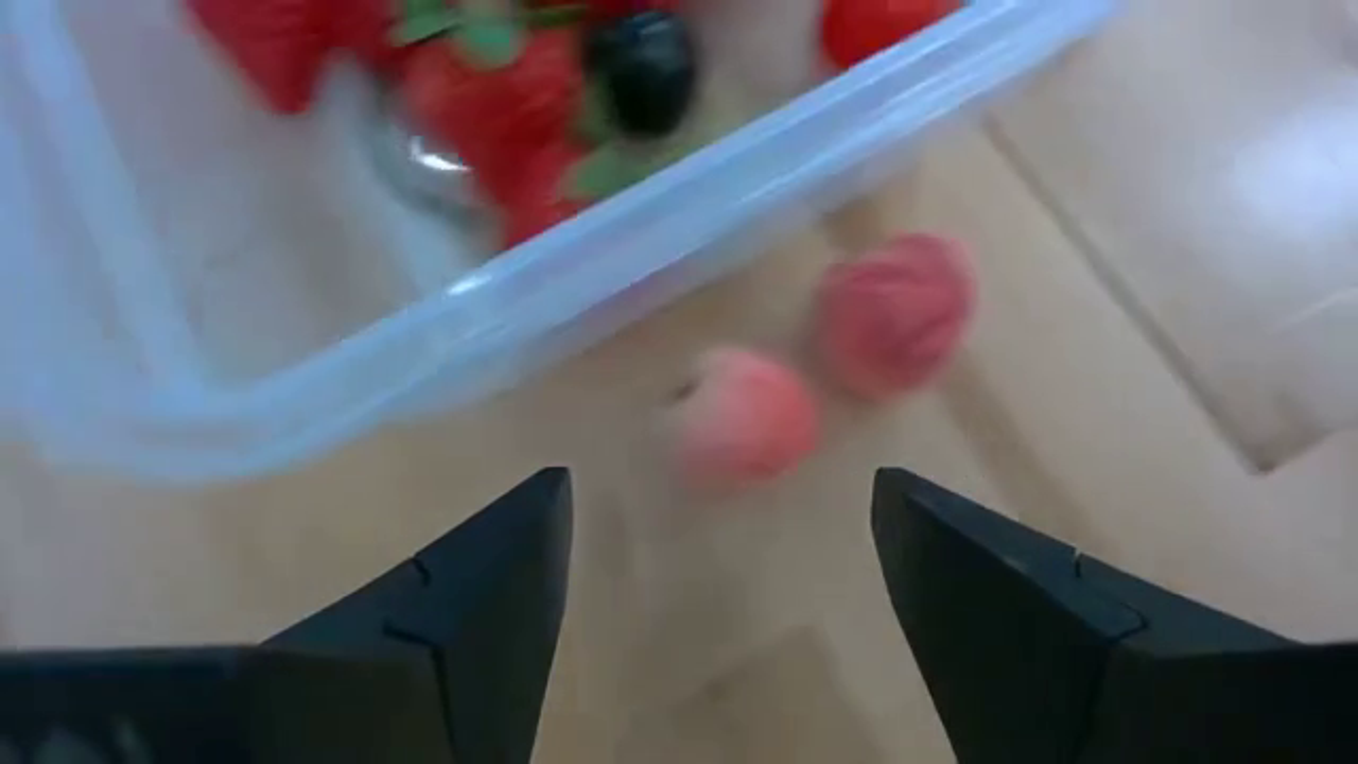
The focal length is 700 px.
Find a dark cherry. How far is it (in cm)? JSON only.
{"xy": [639, 49], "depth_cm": 12.9}
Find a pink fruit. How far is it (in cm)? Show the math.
Position in the image: (898, 296)
Edge pixels: (820, 351), (973, 282)
Size in the image = √((973 - 820)² + (351 - 282)²) = 168 px
Physical size ≈ 2.9 cm
Depth = focal length × physical size / size in the image = 700 × 2.9 / 168 = 12.1 cm
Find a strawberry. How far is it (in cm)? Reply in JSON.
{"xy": [270, 32], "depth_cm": 13.7}
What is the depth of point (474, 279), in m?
0.072
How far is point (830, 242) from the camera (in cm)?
14.5
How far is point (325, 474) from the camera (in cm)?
13.5
